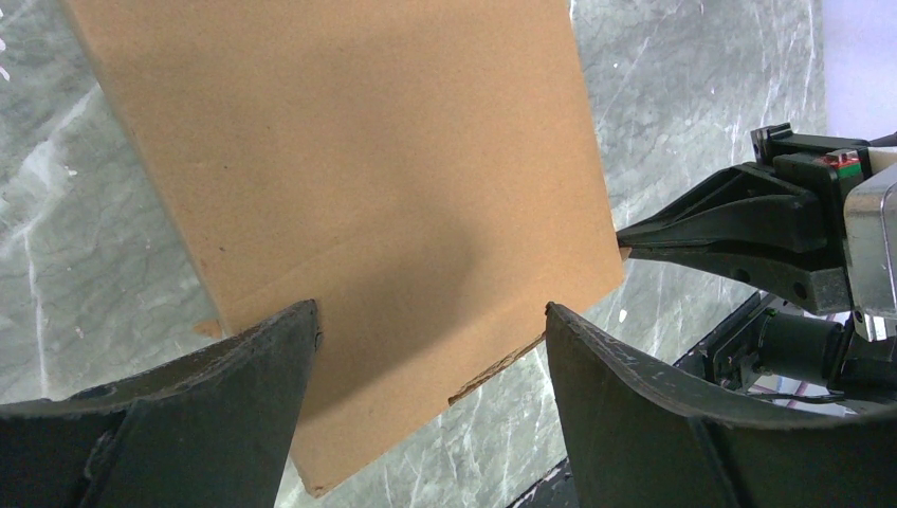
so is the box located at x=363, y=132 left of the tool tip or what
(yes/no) yes
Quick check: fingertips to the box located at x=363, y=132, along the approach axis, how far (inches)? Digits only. 2.1
